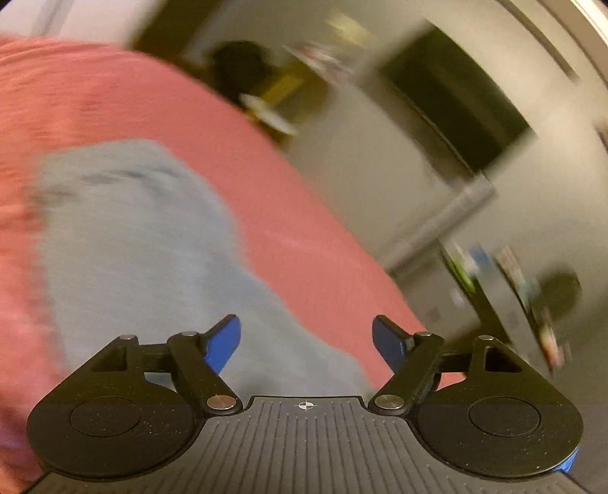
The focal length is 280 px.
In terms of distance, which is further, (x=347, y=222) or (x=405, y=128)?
(x=347, y=222)

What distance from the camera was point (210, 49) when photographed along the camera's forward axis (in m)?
2.045

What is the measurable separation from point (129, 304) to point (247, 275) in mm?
134

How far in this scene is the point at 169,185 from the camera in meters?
0.268

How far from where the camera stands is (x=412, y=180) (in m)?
1.723

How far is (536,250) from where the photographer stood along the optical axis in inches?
54.19

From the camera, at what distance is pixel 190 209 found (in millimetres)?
275

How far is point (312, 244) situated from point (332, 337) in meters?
0.164

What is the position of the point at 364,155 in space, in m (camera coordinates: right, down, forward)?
(0.392, -0.640, 1.806)

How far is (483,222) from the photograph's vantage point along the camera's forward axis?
1504 mm

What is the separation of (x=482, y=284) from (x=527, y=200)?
0.632 m

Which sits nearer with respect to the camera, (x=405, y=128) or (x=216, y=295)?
(x=216, y=295)

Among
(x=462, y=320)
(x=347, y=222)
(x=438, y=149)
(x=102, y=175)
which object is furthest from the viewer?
(x=347, y=222)

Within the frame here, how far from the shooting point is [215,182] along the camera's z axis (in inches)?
14.33

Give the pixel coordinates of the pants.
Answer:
(133, 247)

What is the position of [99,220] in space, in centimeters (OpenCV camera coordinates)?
(-17.2, -2.5, 19.0)

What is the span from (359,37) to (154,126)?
5.421 feet

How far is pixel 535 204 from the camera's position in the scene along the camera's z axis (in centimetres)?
132.4
